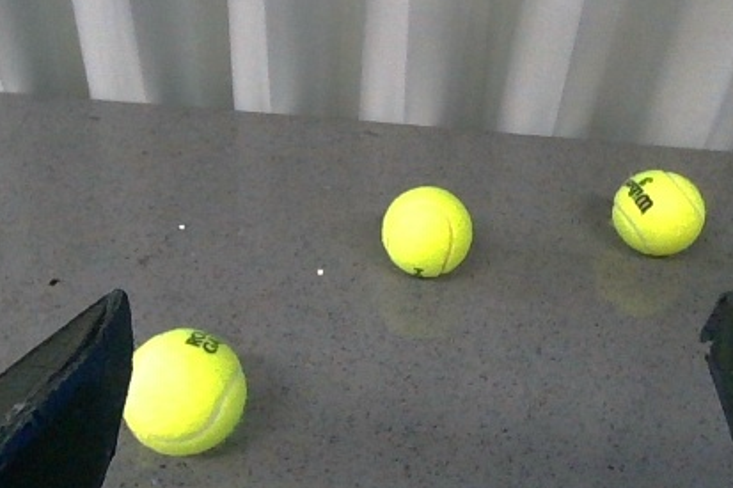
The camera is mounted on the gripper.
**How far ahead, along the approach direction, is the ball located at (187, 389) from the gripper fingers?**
0.181 m

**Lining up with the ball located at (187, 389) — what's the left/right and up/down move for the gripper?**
left 0.092 m; down 0.207 m

